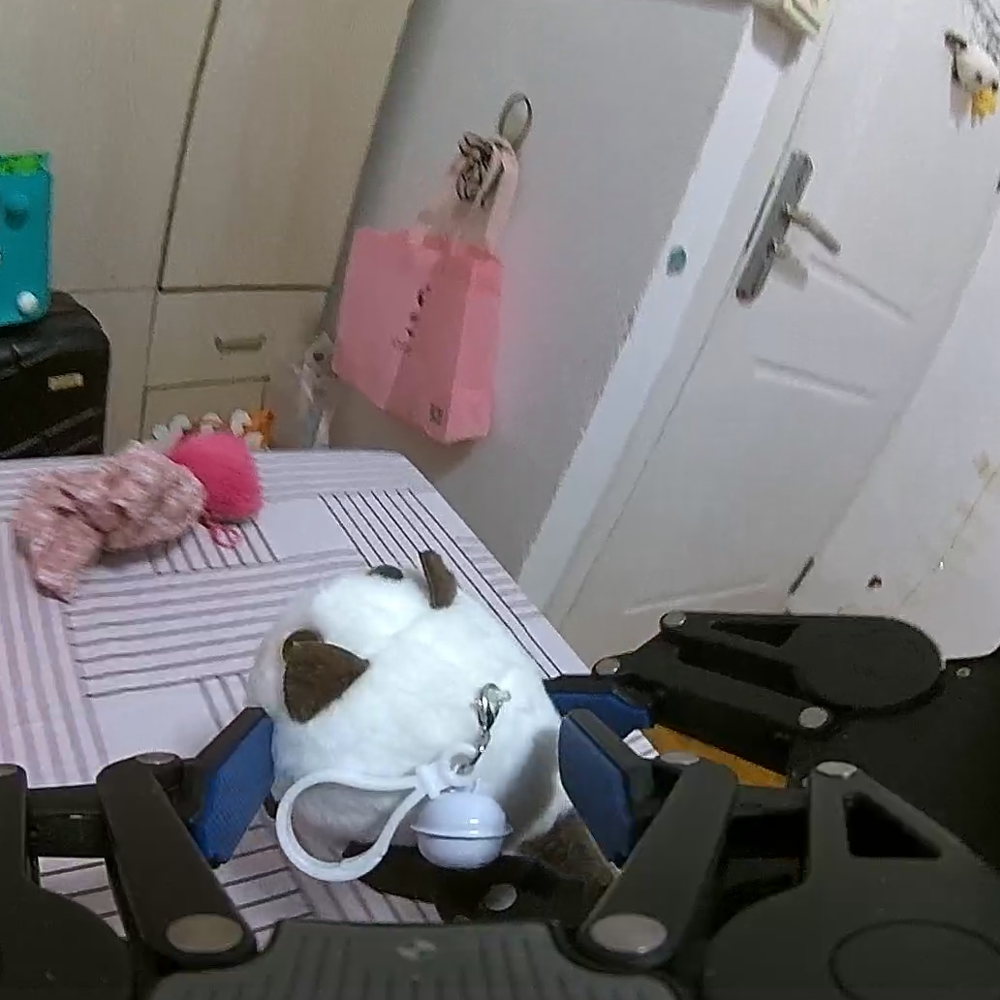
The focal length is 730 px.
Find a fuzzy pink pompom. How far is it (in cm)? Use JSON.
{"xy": [225, 471], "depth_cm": 41.0}
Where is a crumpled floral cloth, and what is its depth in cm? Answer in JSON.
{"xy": [113, 515], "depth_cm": 32.3}
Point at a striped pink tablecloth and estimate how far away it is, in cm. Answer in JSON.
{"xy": [171, 636], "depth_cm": 34.1}
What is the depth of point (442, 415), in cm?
97.8
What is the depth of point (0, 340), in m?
0.784
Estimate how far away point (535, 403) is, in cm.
94.5
